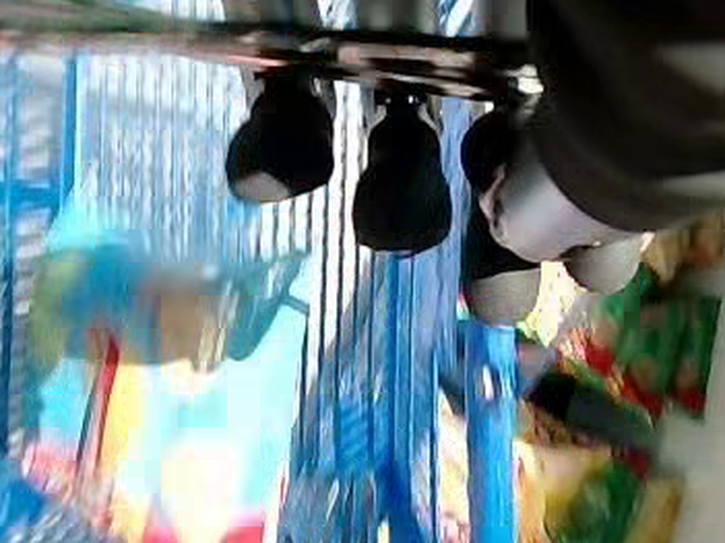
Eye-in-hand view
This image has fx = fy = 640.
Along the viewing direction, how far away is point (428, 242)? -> About 13.3 cm from the camera.
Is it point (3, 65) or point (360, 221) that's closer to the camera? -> I'd say point (360, 221).
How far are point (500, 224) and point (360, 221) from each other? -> 3.2 cm or so.
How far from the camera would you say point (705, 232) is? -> Point (705, 232) sits about 77.6 cm away.
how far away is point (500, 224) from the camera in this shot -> 11.3 cm or so.
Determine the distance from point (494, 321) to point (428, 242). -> Estimated: 2.2 cm.
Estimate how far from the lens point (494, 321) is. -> I'd estimate 13.6 cm.
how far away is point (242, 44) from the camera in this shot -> Point (242, 44) sits about 11.7 cm away.
